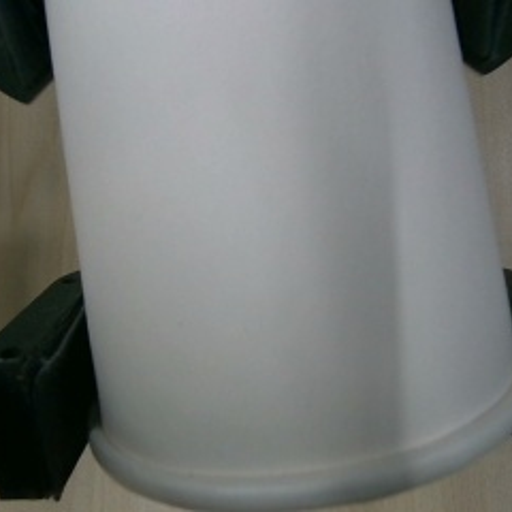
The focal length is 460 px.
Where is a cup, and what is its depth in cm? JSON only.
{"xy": [272, 214], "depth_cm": 5.2}
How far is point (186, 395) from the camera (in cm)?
5.3
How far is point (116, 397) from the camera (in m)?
0.061
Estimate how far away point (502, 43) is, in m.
0.077
